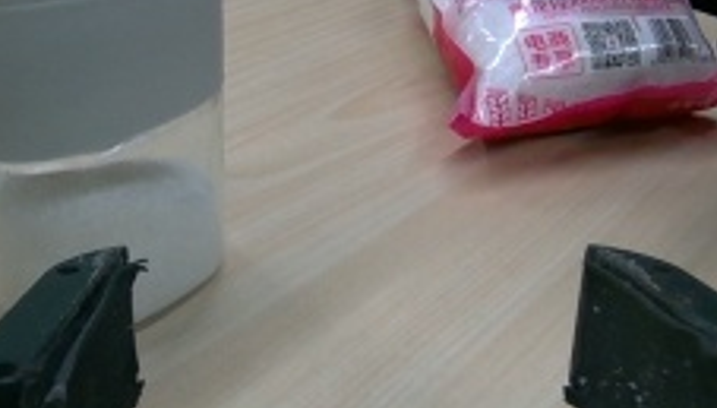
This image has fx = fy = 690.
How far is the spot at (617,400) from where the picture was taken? Somewhere near 0.091 m.
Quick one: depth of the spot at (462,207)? Around 0.265 m.
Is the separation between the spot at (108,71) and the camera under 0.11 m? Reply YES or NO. NO
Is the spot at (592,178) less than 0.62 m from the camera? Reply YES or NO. YES
